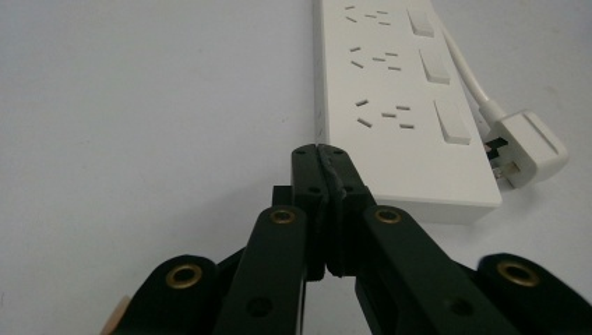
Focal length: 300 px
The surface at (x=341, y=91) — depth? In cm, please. 16.8 cm
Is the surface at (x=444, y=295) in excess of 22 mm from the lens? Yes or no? Yes
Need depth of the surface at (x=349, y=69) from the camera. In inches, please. 7.0 in
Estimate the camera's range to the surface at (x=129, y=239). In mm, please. 139 mm
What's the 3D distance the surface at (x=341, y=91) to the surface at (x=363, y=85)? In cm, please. 1.5 cm
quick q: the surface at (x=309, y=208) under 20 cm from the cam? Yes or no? Yes
